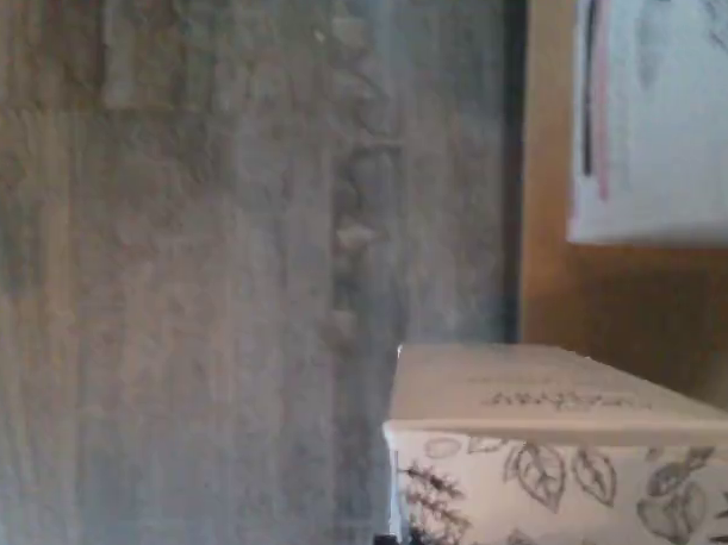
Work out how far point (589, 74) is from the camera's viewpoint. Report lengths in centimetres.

approx. 28 centimetres

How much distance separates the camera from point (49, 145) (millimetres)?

approx. 401 millimetres

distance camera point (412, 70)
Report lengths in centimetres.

approx. 39 centimetres

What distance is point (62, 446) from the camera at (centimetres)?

approx. 41 centimetres

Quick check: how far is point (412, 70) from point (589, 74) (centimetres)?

approx. 13 centimetres

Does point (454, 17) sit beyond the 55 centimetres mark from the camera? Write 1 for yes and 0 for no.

0

